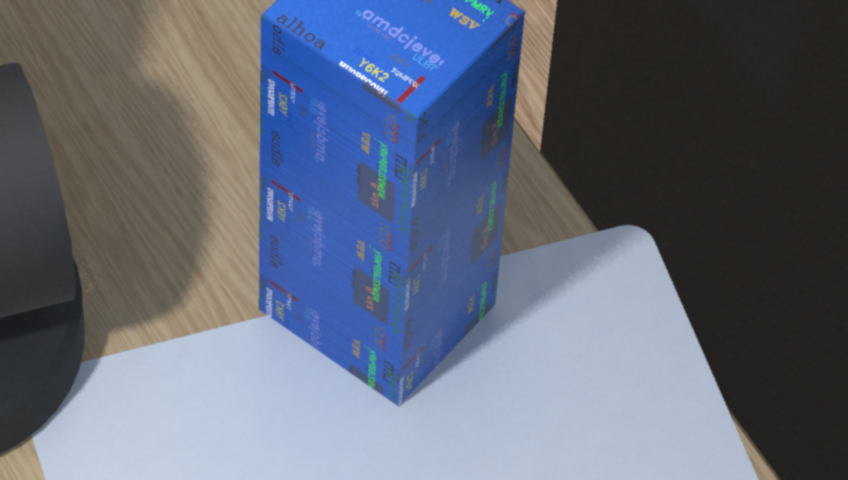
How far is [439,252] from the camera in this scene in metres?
1.528

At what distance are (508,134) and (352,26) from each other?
0.337 ft

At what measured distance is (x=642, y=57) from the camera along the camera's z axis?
2.217 meters

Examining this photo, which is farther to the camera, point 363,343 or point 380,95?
point 363,343

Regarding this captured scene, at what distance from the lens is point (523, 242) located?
5.397 feet

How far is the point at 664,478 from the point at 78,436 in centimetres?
24.8

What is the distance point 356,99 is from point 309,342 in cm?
19.4

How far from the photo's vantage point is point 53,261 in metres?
1.496

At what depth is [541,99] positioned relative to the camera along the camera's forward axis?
102.98 inches

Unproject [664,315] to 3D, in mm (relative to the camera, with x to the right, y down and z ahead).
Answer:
(104, 33, 1626)

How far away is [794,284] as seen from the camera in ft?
7.075

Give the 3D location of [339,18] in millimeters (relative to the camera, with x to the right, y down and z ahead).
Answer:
(-33, -86, 1447)

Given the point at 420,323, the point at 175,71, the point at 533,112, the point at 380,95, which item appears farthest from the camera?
the point at 533,112

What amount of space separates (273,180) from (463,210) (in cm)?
7.9

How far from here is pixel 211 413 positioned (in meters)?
1.589

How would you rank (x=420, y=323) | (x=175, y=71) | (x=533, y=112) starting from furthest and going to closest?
(x=533, y=112) > (x=175, y=71) > (x=420, y=323)

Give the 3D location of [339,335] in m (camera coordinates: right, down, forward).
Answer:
(-0.036, 0.040, 1.585)

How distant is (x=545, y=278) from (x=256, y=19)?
0.190m

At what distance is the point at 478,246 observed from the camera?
61.55 inches

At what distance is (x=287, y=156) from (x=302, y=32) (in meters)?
0.082

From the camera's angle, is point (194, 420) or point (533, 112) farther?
point (533, 112)

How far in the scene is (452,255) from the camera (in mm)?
1543
